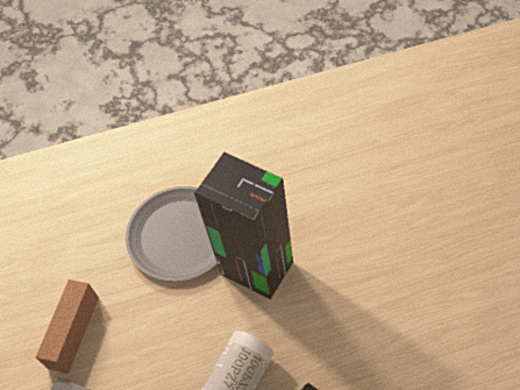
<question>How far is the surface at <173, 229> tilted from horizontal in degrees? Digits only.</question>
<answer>0</answer>
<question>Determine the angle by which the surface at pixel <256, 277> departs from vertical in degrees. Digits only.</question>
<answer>0</answer>
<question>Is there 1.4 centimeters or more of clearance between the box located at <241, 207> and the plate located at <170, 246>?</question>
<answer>no</answer>
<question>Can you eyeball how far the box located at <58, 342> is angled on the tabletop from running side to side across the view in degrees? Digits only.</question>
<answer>75</answer>
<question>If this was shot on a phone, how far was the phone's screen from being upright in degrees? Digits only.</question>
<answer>58</answer>
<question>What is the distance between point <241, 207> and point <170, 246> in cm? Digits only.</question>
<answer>23.5</answer>
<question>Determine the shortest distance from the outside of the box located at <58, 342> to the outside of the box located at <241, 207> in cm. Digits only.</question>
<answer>15.2</answer>
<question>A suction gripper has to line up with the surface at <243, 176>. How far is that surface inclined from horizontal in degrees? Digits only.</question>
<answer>0</answer>
